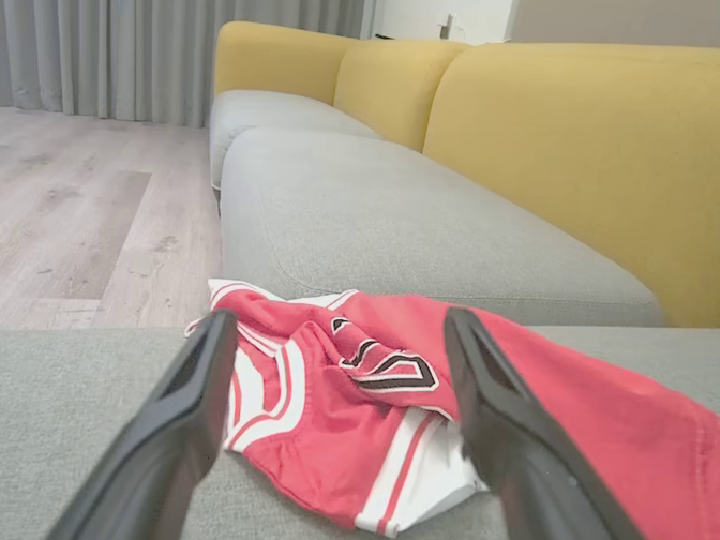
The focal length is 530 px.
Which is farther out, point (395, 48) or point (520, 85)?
point (395, 48)
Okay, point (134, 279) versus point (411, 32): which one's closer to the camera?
point (134, 279)
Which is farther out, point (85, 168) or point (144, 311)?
point (85, 168)
